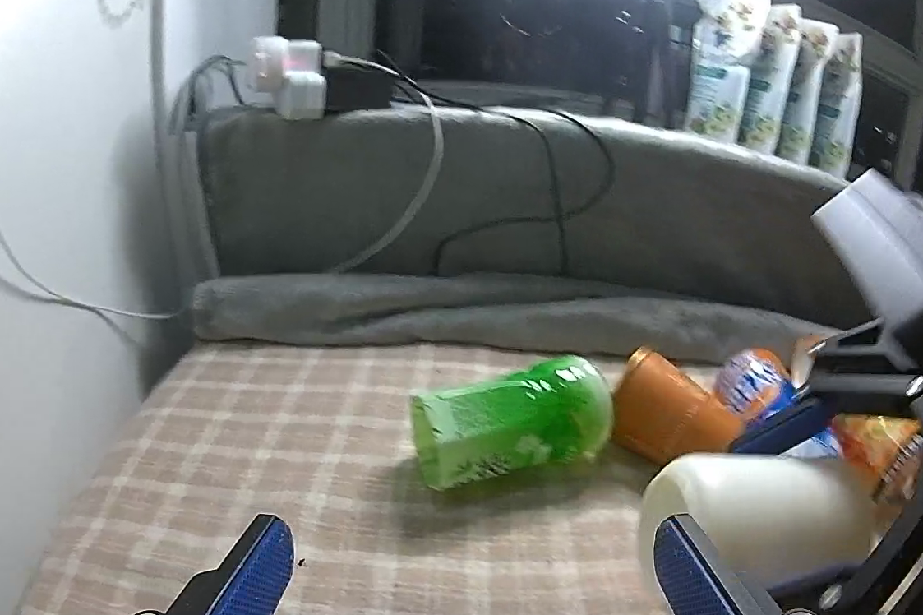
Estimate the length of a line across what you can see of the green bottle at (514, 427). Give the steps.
Actual size ~ 5.8 cm
Endpoints: (503, 374), (523, 470)
Size in pixels = sqrt((523 - 503)**2 + (470 - 374)**2) = 98 px
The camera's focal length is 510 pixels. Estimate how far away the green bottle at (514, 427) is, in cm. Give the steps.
Depth = focal length * actual size / size in pixels = 510 * 5.8 / 98 = 30.2 cm
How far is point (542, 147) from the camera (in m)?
0.396
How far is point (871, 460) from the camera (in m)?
0.275
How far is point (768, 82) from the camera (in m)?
0.491
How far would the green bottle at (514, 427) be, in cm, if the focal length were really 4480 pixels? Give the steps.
Depth = focal length * actual size / size in pixels = 4480 * 5.8 / 98 = 265.1 cm
